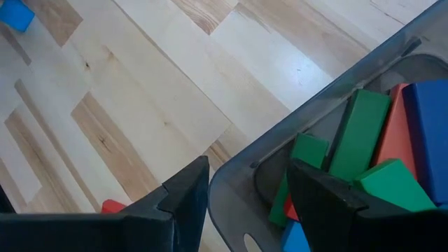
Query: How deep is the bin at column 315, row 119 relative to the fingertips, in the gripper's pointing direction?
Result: About 8.5 centimetres along the axis.
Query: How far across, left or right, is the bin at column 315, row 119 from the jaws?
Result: Roughly 6.3 centimetres to the right for the bin at column 315, row 119.
